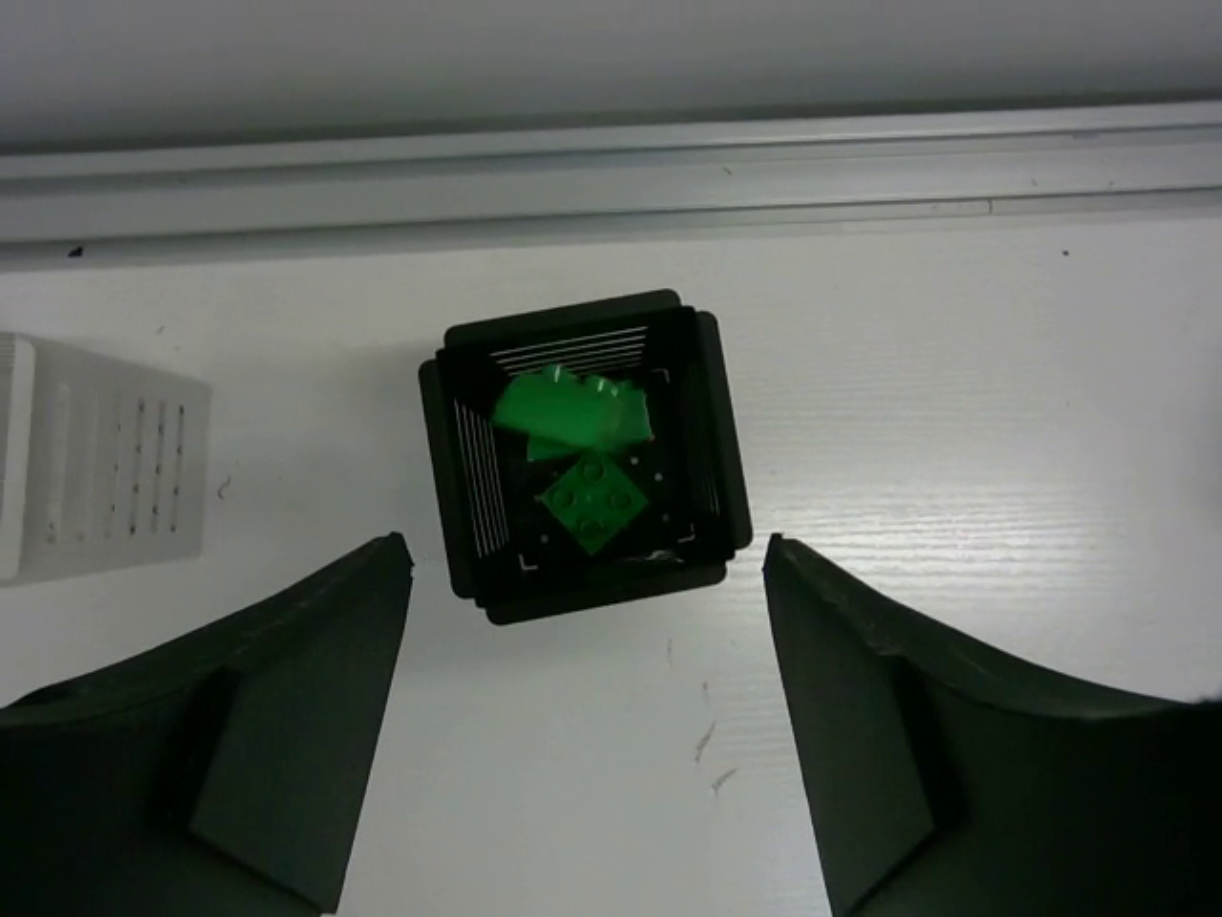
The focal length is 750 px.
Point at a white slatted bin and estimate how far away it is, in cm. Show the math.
Position in the image: (96, 459)
Endpoints: (105, 356), (105, 570)
Apparent size = 570 - 356 = 214 px
Physical size ≈ 7.3 cm
Depth = focal length · physical size / apparent size = 750 · 7.3 / 214 = 25.6 cm
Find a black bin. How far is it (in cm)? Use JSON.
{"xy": [583, 459], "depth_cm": 29.6}
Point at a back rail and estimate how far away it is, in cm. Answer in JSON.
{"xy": [611, 182], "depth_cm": 34.1}
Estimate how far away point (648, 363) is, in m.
0.28
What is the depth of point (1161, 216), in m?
0.33
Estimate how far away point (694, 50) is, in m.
0.30
